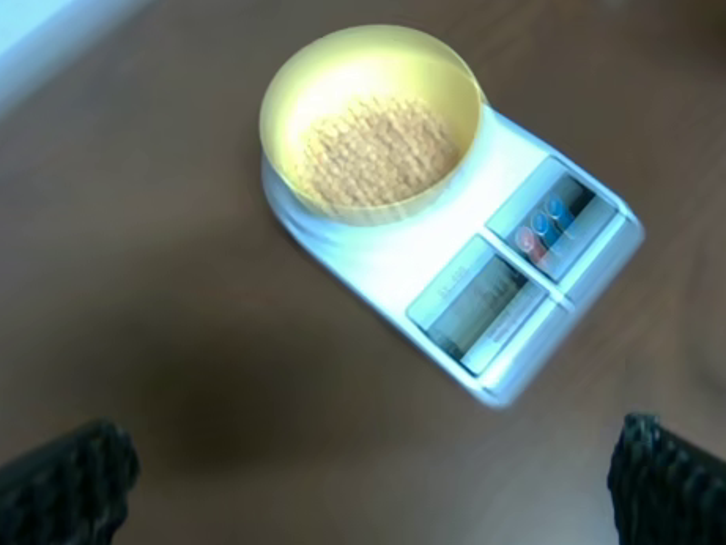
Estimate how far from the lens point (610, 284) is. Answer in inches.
Point (610, 284) sits about 11.9 in away.
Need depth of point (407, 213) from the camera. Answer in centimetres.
It's roughly 27.2 cm from the lens.
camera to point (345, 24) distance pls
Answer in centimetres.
Estimated at 40.9 cm.
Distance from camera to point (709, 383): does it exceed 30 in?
No.
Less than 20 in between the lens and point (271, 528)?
Yes.
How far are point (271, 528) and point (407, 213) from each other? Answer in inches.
Approximately 7.1 in.
